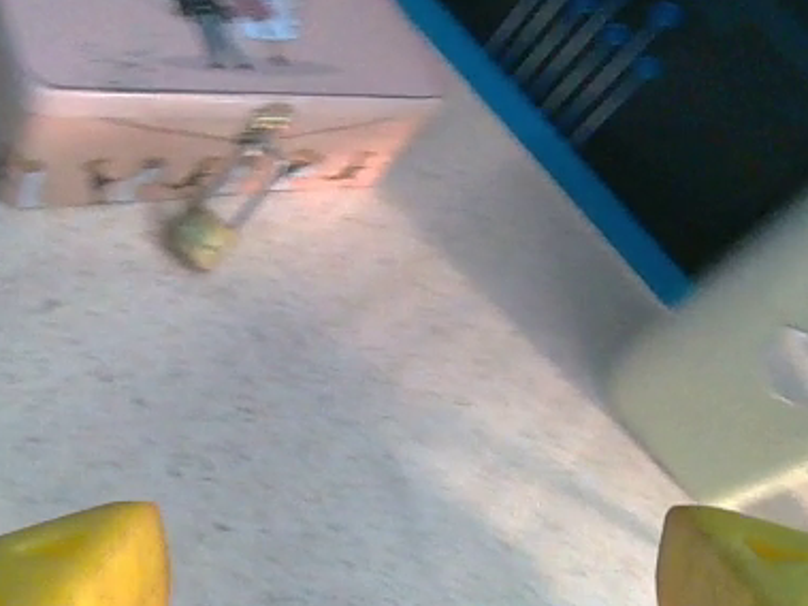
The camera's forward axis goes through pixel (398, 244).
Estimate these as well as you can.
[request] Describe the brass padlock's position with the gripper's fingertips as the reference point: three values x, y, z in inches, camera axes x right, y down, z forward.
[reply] (-4.1, -1.5, 13.1)
